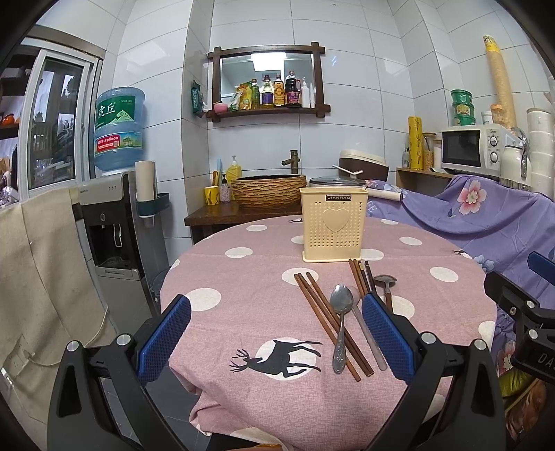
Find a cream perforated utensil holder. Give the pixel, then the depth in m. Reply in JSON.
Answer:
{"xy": [333, 224], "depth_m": 0.430}

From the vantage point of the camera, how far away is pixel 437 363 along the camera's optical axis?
47mm

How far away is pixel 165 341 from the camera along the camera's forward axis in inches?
2.96

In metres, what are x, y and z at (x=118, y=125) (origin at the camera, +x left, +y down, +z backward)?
(0.679, -0.462, -0.631)

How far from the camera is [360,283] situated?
356mm

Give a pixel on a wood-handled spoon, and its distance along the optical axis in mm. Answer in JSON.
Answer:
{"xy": [385, 283], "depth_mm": 334}

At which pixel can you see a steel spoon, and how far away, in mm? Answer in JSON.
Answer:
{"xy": [340, 326], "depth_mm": 262}

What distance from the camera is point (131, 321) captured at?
33.46 inches

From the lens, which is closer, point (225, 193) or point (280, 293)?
point (280, 293)

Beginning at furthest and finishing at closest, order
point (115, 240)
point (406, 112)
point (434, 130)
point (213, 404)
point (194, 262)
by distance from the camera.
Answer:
point (406, 112)
point (434, 130)
point (115, 240)
point (194, 262)
point (213, 404)

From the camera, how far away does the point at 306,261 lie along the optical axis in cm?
46.5

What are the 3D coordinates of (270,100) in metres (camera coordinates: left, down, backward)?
(0.040, -0.793, -1.096)

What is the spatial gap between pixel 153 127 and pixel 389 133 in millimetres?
1475

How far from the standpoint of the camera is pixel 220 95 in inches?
44.87

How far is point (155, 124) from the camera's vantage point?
0.838 m

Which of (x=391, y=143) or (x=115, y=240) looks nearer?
(x=115, y=240)

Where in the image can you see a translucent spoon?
(368, 332)

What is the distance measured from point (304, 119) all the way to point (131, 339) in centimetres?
140.7

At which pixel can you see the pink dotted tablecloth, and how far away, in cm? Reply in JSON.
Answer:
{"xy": [250, 277], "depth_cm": 41.6}

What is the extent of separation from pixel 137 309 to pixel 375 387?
1.042m

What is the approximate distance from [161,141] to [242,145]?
54.1 centimetres

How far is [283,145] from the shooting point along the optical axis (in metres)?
1.270

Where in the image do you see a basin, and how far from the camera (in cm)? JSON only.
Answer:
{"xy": [268, 190], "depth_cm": 92.7}
